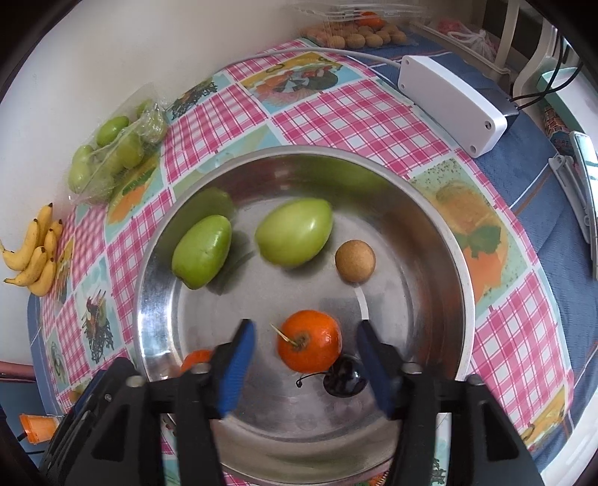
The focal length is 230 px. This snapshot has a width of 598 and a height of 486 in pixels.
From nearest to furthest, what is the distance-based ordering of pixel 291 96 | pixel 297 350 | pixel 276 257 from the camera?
1. pixel 297 350
2. pixel 276 257
3. pixel 291 96

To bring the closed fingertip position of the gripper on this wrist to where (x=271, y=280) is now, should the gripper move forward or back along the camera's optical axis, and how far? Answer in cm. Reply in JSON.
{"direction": "forward", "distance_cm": 3.2}

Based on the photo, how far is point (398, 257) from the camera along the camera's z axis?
0.143 m

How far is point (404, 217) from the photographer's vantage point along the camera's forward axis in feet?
0.431

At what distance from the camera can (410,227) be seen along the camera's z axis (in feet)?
0.430

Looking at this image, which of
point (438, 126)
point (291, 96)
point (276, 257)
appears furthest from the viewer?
point (291, 96)

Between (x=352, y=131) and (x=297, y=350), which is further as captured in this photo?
(x=352, y=131)

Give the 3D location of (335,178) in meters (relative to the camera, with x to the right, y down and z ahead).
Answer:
(0.022, -0.057, 0.148)

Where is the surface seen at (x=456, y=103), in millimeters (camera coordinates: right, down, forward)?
(132, -137, 128)

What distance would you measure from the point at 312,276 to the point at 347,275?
0.091 feet

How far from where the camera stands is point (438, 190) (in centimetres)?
15.1

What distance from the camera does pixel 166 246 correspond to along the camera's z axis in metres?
0.158

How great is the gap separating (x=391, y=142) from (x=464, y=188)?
7.3 centimetres

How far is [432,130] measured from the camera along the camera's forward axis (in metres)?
0.163

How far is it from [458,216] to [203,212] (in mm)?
197

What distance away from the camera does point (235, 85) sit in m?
0.230

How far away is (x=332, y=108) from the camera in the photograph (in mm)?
186

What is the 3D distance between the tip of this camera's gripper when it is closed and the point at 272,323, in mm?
35

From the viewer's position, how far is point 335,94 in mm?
189

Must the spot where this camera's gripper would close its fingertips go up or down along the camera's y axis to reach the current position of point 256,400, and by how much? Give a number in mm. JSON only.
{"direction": "down", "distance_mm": 63}

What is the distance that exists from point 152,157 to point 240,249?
0.677ft

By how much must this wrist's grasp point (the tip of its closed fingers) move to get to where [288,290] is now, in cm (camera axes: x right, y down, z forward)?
(-1.1, -1.8, 2.8)

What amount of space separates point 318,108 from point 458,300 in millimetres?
204

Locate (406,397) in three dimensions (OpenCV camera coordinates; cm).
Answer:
(3.4, 4.4, 6.0)

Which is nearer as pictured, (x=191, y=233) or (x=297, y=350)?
(x=297, y=350)

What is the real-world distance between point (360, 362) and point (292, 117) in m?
0.214

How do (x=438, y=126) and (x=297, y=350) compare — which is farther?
(x=438, y=126)
